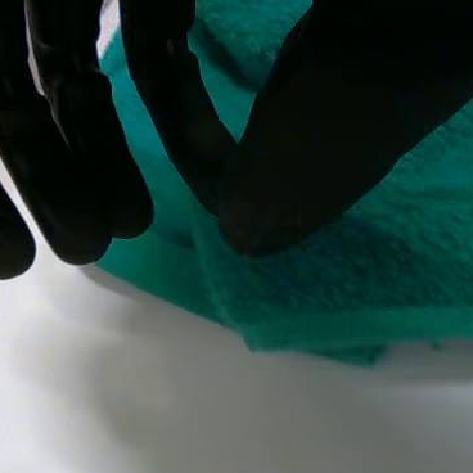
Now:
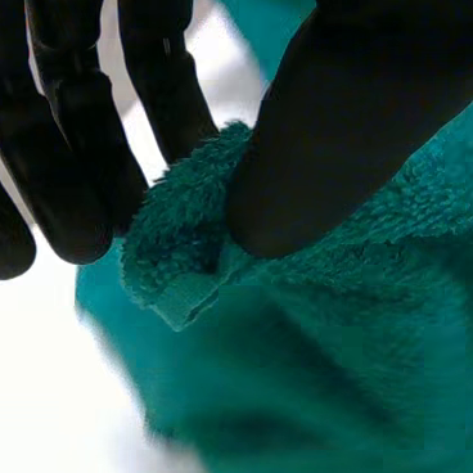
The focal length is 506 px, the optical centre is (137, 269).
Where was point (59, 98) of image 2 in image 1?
on the gripper
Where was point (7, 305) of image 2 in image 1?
hidden
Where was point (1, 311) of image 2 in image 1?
hidden
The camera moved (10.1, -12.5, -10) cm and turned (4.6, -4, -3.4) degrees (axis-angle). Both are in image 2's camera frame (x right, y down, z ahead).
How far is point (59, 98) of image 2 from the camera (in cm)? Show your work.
Same point in image 1: it moves with the camera, so can't triangulate
Depth: about 13.7 cm
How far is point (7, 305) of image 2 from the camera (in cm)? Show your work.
Same point in image 1: hidden, so can't triangulate
Depth: about 55.0 cm
